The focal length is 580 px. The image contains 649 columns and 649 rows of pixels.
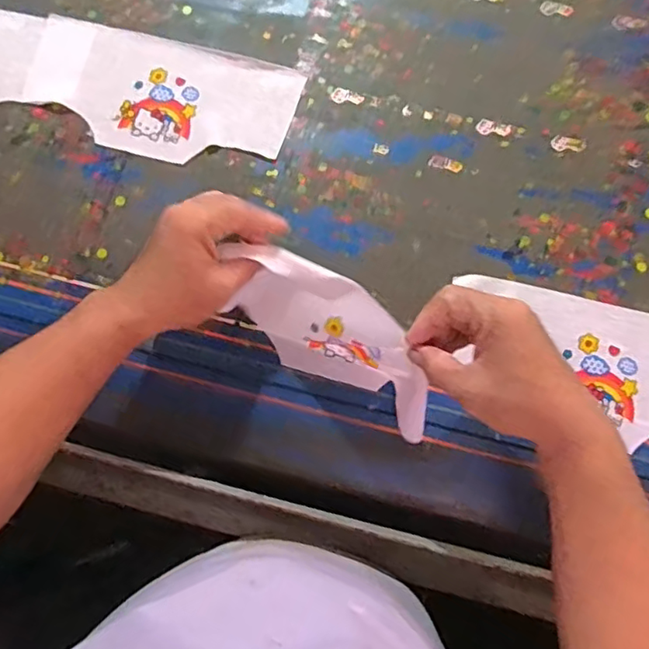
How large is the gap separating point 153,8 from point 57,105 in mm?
151

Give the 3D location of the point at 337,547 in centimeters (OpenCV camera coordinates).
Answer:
(1.2, 20.3, 52.0)

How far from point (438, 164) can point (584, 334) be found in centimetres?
22.0

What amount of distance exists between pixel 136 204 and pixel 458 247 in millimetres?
324

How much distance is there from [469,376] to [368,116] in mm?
323

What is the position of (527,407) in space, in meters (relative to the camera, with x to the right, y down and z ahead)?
(0.137, 0.056, 0.388)

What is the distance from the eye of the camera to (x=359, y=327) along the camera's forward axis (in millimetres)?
474

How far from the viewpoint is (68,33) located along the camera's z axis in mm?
615

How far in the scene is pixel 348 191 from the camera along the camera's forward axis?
22.98 inches

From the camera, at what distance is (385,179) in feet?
1.913

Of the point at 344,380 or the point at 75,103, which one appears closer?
the point at 344,380

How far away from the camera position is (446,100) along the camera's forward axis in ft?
1.964

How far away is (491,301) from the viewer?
15.68 inches

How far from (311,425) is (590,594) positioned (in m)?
0.263

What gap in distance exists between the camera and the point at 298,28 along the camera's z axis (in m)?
0.620

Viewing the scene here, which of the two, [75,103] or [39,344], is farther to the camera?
[75,103]

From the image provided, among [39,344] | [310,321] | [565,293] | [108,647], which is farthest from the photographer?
[565,293]

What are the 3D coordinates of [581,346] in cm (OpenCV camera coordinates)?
(24.4, 2.1, 54.5)

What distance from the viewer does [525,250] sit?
565mm

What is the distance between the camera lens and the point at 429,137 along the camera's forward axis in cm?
59.0

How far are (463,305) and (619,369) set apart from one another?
8.92 inches

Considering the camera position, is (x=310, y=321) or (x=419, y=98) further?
(x=419, y=98)

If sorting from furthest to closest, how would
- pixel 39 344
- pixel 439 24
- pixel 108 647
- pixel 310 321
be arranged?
pixel 439 24
pixel 310 321
pixel 39 344
pixel 108 647
